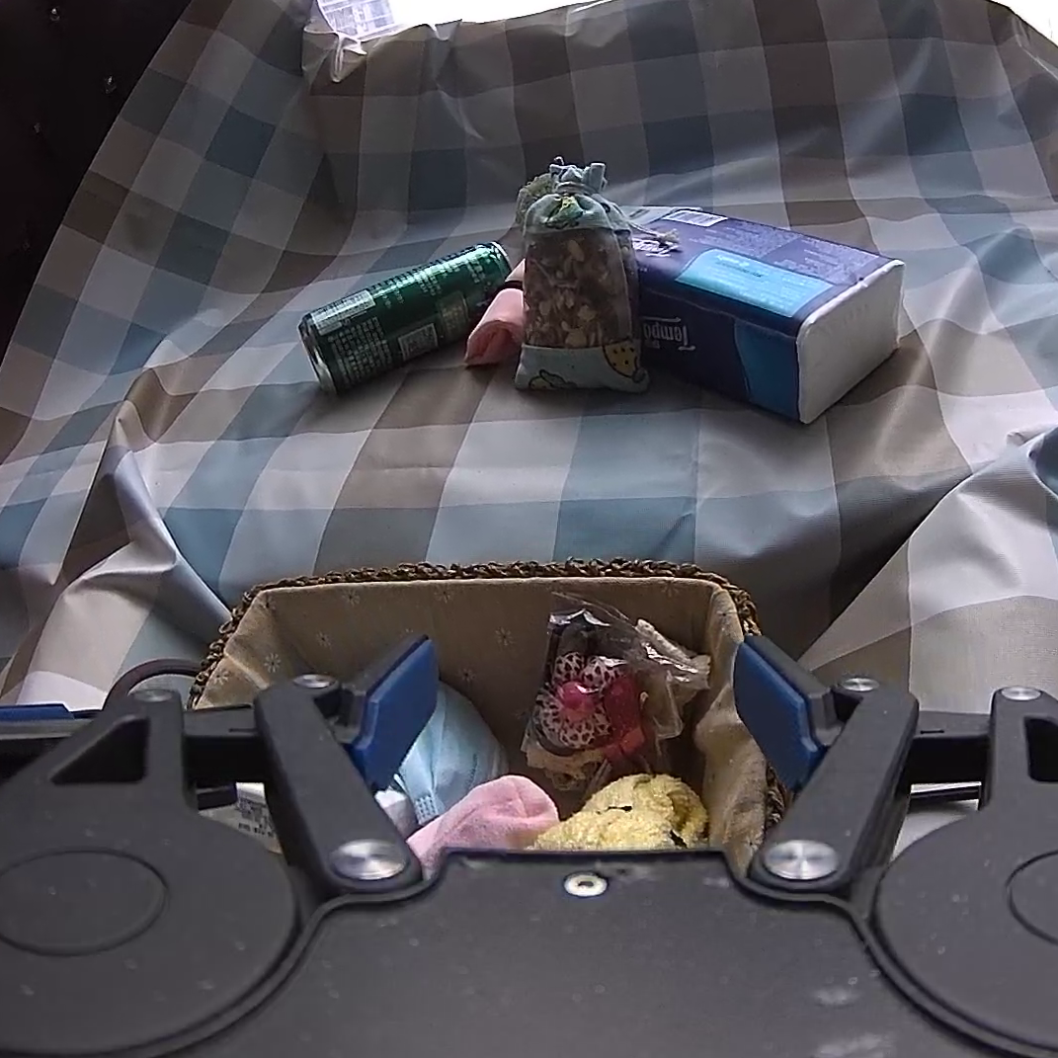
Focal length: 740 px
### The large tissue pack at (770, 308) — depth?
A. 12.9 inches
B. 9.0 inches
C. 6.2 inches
A.

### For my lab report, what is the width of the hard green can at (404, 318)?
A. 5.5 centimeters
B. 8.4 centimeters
A.

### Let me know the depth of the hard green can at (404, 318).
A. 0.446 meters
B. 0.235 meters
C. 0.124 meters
A.

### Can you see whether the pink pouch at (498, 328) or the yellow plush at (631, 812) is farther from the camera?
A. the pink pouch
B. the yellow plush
A.

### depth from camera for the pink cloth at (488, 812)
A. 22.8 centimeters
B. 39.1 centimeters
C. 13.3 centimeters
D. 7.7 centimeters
A.

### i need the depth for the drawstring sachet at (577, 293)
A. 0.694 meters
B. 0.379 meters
B.

